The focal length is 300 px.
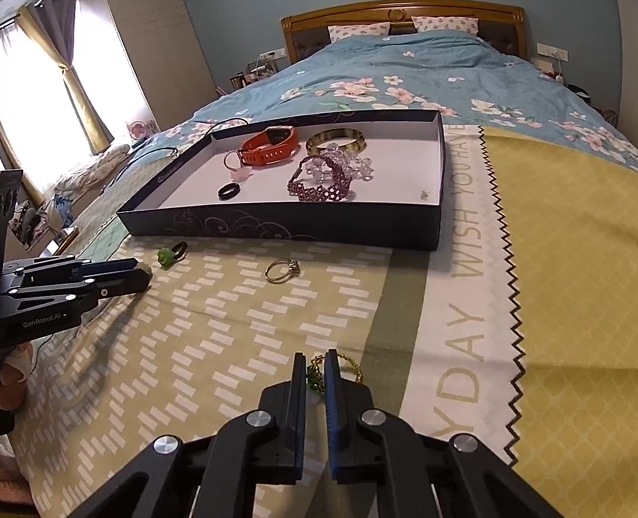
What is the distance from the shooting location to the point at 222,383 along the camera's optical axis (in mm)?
134

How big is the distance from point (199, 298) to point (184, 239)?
0.269ft

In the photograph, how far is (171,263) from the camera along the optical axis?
220 mm

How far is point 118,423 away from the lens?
0.123 m

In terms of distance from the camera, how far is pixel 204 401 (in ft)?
0.419

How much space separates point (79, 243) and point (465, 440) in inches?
18.11

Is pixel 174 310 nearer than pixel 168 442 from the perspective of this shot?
No

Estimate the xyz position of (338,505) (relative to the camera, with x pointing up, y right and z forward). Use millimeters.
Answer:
(-92, 8, 83)

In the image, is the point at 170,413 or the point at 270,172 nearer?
the point at 170,413

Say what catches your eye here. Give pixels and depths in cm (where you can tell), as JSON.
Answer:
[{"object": "patterned yellow-green cloth", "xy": [602, 292]}, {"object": "green bead", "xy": [314, 377], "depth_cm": 12.2}, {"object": "tray", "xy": [291, 231], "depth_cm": 19.6}]

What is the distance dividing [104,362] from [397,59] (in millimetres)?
1512

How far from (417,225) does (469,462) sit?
127 millimetres

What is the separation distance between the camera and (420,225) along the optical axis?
0.521ft

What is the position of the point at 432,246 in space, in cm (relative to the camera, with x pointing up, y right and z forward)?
(0.8, 6.6, 16.6)

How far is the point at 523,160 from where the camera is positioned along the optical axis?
225 mm

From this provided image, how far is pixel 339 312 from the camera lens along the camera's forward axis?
0.498 ft

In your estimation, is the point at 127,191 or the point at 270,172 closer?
the point at 270,172

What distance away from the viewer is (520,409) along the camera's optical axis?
0.091m
